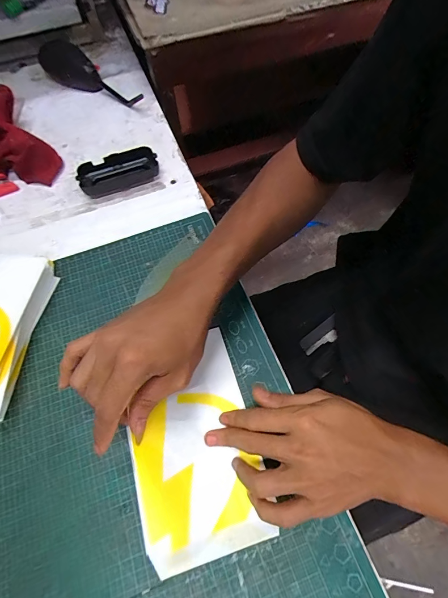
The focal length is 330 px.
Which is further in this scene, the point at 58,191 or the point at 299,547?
the point at 58,191

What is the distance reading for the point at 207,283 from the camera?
28.4 centimetres

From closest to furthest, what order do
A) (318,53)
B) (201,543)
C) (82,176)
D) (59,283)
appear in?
(201,543) → (59,283) → (82,176) → (318,53)

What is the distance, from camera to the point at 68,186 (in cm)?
49.8

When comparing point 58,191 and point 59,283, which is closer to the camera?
point 59,283

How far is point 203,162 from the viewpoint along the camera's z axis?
1100 mm

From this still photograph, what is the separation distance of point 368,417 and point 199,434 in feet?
0.500

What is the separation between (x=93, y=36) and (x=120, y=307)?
0.707 meters

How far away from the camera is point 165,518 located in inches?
10.09

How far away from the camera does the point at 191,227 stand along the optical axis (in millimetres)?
436

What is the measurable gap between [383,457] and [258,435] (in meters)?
0.098

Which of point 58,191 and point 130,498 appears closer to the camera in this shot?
point 130,498

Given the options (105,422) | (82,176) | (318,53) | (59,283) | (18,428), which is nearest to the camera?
(105,422)

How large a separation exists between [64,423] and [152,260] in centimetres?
20.5

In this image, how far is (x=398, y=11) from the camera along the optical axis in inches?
10.27

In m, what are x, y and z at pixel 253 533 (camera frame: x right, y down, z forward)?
(0.025, 0.198, 0.278)

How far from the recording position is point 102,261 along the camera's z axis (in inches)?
16.65

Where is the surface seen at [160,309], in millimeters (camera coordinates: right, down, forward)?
(-51, 8, 266)

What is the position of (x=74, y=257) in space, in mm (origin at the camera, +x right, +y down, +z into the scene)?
(-195, -54, 430)

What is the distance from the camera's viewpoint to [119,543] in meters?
0.280

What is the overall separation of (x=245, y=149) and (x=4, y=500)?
3.679 feet

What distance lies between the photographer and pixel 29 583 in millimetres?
271

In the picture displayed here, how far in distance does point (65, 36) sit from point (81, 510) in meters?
0.901
